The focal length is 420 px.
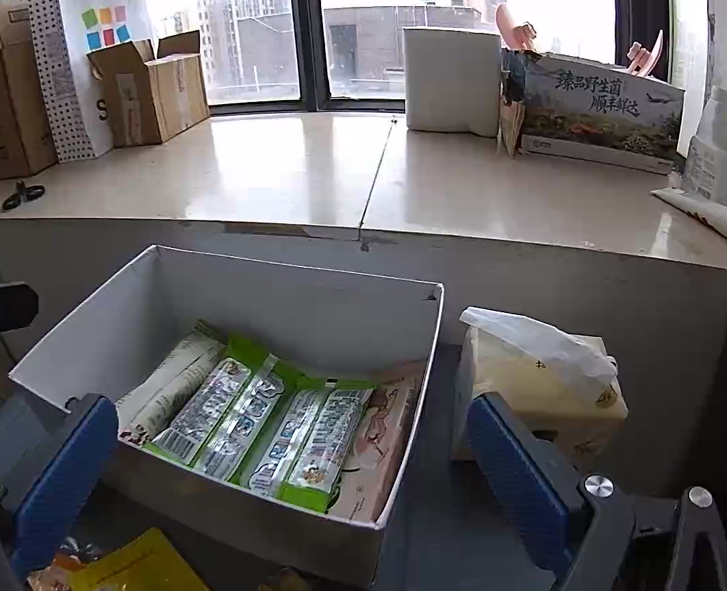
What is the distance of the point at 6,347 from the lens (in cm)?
66.5

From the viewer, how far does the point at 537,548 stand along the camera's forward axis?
0.072 m

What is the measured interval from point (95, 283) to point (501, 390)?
1.684 ft

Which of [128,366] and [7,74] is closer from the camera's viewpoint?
[128,366]

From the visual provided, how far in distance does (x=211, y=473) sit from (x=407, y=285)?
0.214 metres

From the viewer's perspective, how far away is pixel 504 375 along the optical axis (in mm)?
304

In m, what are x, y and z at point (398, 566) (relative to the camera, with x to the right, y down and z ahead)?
(0.034, 0.194, 0.258)

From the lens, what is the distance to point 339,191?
0.468 meters

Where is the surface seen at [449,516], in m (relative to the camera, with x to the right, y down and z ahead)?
(0.073, 0.170, 0.292)

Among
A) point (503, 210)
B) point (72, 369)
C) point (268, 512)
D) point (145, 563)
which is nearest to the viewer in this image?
point (268, 512)

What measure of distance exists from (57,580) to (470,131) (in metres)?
0.807

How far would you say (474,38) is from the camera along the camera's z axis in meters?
0.573

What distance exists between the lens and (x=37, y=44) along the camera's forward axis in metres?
0.513

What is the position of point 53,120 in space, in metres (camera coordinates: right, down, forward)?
(-0.601, -0.350, 0.614)

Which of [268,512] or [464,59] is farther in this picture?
[464,59]

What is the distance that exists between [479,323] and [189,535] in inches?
10.73

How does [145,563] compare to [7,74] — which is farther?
[7,74]

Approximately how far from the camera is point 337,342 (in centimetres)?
38.8

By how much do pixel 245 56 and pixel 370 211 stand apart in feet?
2.198

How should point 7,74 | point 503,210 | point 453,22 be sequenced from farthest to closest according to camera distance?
point 453,22
point 7,74
point 503,210

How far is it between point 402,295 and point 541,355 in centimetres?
12.3

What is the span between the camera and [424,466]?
33.1 cm

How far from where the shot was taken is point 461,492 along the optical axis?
31.0 centimetres
